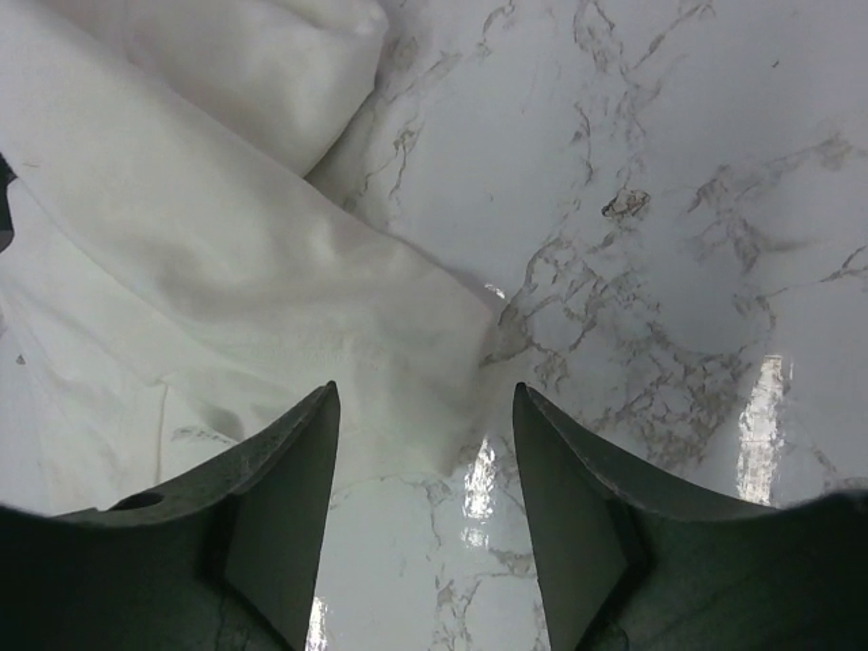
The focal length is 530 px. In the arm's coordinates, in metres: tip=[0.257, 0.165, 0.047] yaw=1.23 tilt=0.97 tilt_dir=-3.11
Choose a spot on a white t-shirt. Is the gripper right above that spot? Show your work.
White t-shirt: at (231, 285)
Going straight down, the gripper lands at: (457, 392)
Gap right in the image ≈ -0.065 m
Gap up in the image ≈ 0.034 m
Image right, in the arm's axes = (cos(yaw), sin(yaw)) = (cos(1.23), sin(1.23)) = (0.334, 0.942)
Image up, in the arm's axes = (-sin(yaw), cos(yaw)) = (-0.942, 0.334)
Move = gap right * image right + gap up * image up = -0.065 * (0.334, 0.942) + 0.034 * (-0.942, 0.334) = (-0.054, -0.050) m
New position = tip + move = (0.257, 0.165) + (-0.054, -0.050) = (0.203, 0.115) m
Distance to move = sqrt((-0.054)^2 + (-0.050)^2) = 0.074 m
Lined up (within 0.02 m)? 0.074 >= 0.02, so no
